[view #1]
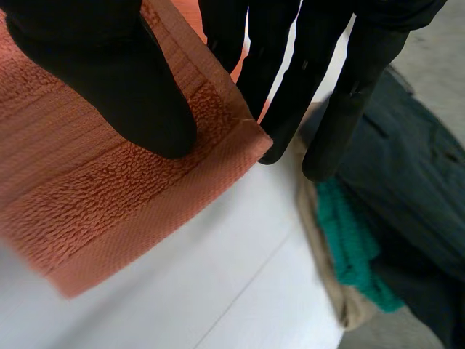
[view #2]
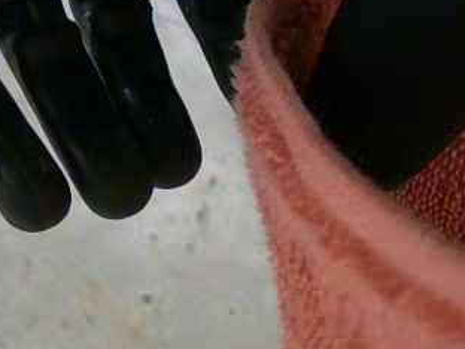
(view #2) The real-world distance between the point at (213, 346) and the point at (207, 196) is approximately 163 mm.
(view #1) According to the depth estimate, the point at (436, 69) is 517 mm from the camera.
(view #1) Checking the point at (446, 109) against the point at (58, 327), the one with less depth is the point at (58, 327).
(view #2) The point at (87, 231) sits 620 mm from the camera.
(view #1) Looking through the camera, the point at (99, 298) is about 183 mm away.
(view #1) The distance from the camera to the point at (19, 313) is 159 mm.
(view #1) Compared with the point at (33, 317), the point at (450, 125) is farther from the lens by 376 mm.
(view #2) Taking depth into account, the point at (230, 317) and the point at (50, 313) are 187 mm apart.
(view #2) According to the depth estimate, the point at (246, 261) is 572 mm from the camera.
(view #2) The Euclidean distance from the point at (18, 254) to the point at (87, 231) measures 81 mm.
